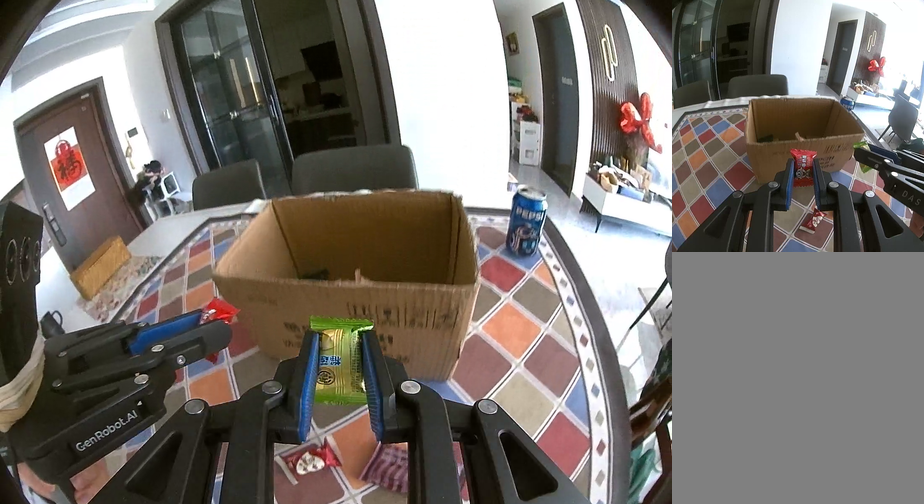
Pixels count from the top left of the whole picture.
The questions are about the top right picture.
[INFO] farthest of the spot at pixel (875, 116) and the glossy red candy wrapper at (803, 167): spot at pixel (875, 116)
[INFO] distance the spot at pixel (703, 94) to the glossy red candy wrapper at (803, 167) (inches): 34
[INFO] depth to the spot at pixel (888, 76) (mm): 2221
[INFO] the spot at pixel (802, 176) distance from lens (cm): 11
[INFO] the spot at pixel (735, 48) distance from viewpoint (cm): 246
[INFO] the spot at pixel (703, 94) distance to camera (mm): 612
